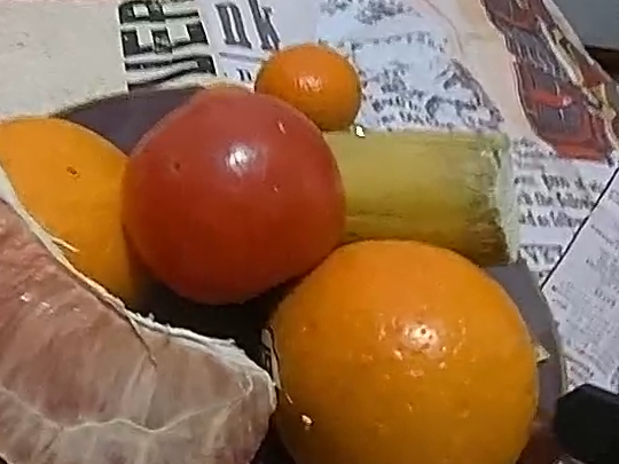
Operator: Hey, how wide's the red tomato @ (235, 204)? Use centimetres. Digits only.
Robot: 4.7
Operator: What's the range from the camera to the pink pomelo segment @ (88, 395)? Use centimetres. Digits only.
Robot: 13.7
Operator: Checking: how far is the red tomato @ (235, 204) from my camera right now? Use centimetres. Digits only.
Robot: 14.2
